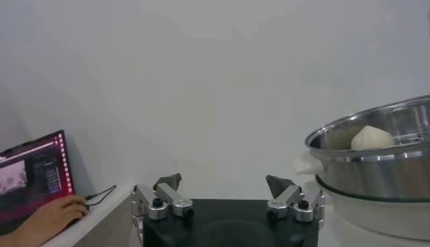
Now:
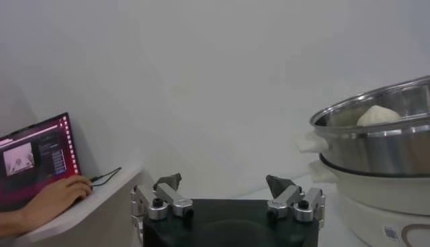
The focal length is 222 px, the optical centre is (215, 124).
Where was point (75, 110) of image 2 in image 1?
[71, 127]
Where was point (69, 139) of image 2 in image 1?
[64, 157]
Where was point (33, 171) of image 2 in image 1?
[26, 190]
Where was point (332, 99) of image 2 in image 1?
[326, 116]
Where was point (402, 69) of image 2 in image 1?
[392, 88]
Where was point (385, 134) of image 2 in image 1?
[378, 159]
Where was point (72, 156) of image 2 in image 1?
[67, 175]
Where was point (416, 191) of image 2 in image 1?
[410, 215]
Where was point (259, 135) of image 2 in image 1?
[255, 153]
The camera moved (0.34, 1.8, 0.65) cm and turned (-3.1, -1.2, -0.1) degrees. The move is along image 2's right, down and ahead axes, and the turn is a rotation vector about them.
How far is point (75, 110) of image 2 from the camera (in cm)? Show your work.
In image 1: (71, 127)
Lens distortion: small
Without the rotation = (71, 127) rotated by (3.1, 1.2, 0.1) degrees = (77, 115)
Parallax in y = 115 − 110 = 5 px, too small to triangulate
Estimated depth ≈ 75.4 cm
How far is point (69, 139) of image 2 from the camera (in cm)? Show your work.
In image 1: (64, 157)
Lens distortion: small
Without the rotation = (64, 157) rotated by (3.1, 1.2, 0.1) degrees = (72, 144)
Parallax in y = 144 − 139 = 5 px, too small to triangulate
Estimated depth ≈ 72.7 cm
